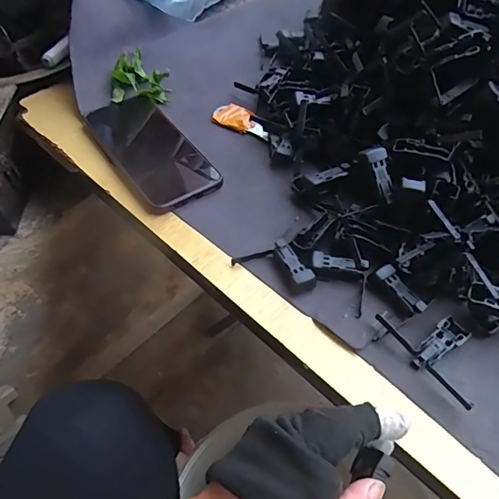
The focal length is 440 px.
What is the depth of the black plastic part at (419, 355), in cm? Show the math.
Edges: (375, 314), (472, 407)
True size ~ 9.9 cm
Size in the image = sqrt((472 - 375)**2 + (407 - 314)**2) = 134 px
Depth = focal length * true size / size in the image = 440 * 9.9 / 134 = 32.5 cm
